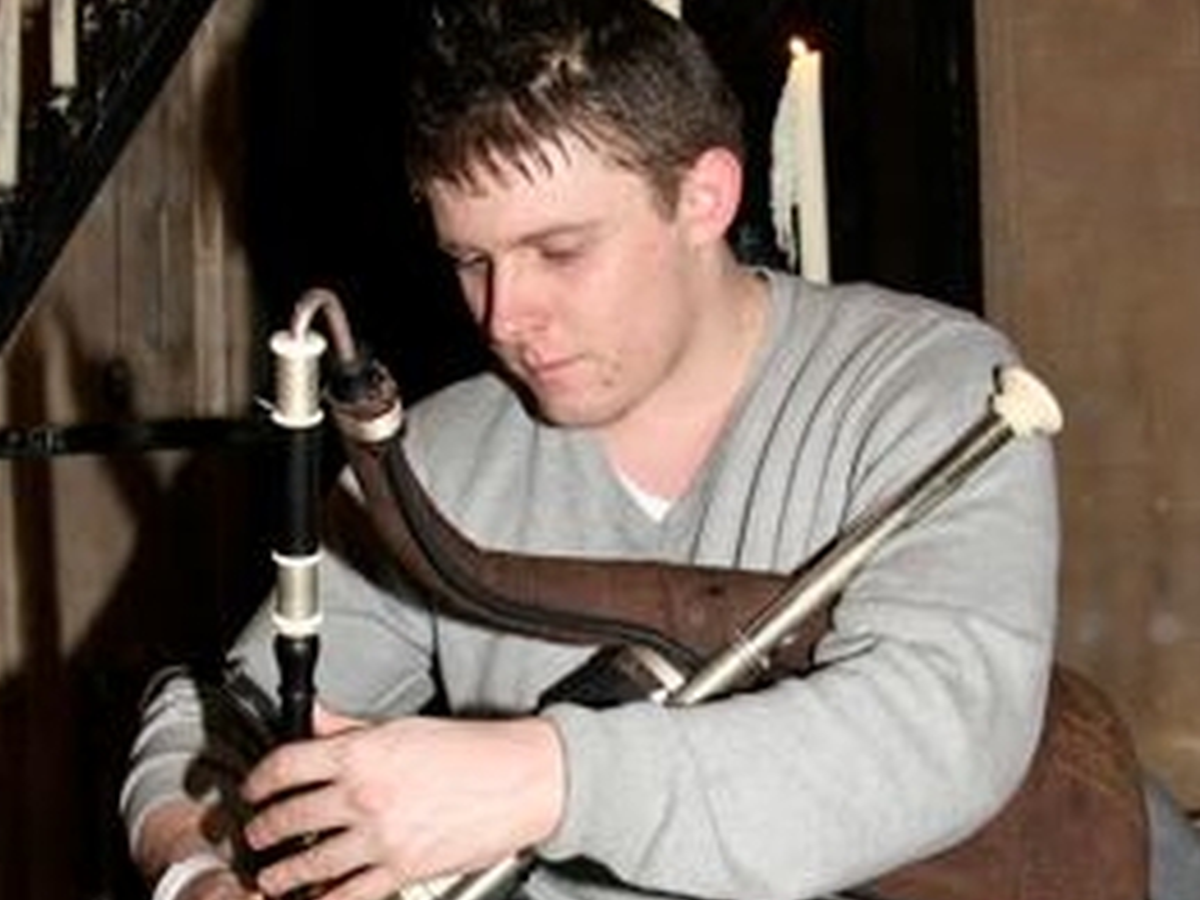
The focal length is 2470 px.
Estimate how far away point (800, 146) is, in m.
3.162
